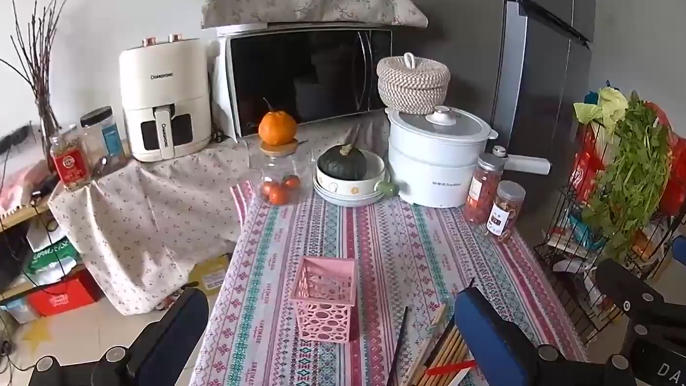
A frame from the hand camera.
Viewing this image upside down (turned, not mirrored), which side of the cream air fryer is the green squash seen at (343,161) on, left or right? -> Left.
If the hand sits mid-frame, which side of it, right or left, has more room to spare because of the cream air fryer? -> Right.
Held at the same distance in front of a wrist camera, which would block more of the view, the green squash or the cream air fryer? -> The cream air fryer.
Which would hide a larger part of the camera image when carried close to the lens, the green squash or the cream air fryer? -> The cream air fryer.
